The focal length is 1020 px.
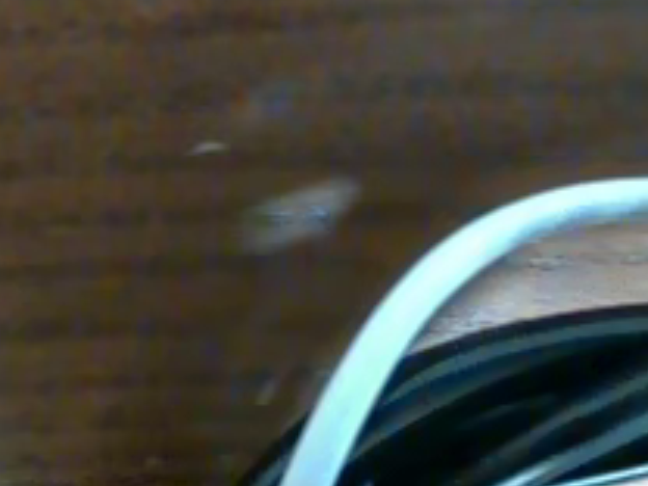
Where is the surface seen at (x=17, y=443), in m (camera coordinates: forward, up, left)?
(0.080, -0.017, 0.025)

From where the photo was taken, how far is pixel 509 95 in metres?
0.08

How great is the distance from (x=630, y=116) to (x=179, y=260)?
36 millimetres

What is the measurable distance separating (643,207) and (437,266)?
0.056 feet

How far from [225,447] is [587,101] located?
39mm

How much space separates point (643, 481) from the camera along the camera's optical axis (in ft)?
0.31

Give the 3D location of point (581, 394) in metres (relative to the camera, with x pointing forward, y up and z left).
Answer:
(0.085, -0.012, -0.020)

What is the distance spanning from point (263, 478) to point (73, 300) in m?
0.02

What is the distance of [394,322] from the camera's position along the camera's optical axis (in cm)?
8.1

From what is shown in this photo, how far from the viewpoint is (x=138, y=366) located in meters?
0.08

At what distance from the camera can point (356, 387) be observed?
80 millimetres

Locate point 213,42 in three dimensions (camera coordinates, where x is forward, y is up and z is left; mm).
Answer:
(72, 14, 8)

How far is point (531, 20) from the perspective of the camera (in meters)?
0.08

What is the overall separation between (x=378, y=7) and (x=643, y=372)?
3.6 cm

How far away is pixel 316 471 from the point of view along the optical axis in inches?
3.15

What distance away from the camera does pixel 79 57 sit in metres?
0.07

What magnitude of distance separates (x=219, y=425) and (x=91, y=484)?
0.01 metres

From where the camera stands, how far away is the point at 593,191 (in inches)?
3.25
